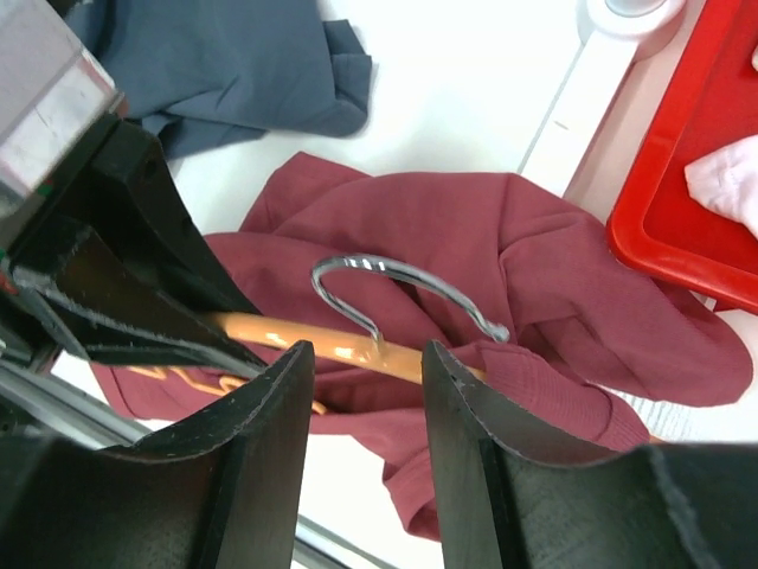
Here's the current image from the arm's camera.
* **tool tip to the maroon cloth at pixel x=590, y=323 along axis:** 0.06 metres
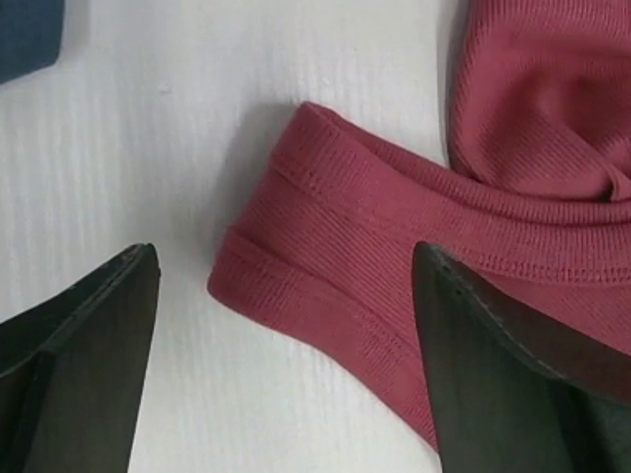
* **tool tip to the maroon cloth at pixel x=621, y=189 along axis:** 0.05 metres
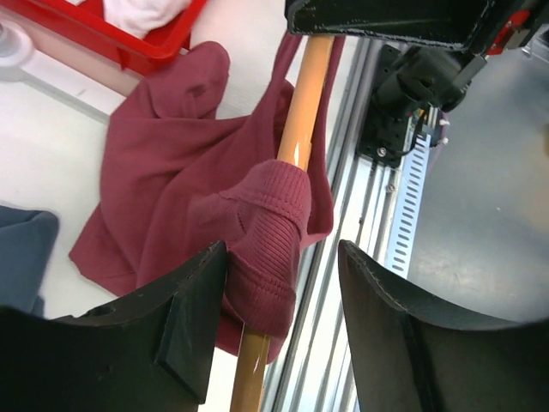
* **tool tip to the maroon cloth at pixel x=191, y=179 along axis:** 0.18 metres
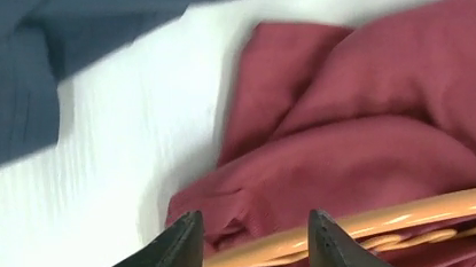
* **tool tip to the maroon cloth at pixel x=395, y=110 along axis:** 0.14 metres
